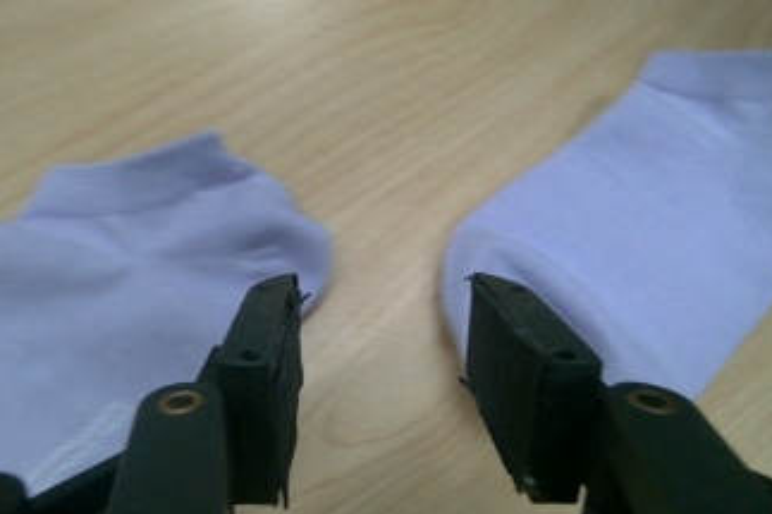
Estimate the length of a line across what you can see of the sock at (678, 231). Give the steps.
True span: about 8.3 cm
Edges: (589, 127), (757, 323)
Apparent span = sqrt((757 - 589)^2 + (323 - 127)^2) = 258 px
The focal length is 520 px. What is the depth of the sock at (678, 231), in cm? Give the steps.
Distance from the camera = focal length * true span / apparent span = 520 * 8.3 / 258 = 16.7 cm
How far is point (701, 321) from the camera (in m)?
0.16
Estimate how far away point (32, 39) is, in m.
0.20
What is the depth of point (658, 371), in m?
0.15
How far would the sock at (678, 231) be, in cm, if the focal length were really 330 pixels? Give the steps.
Distance from the camera = focal length * true span / apparent span = 330 * 8.3 / 258 = 10.6 cm
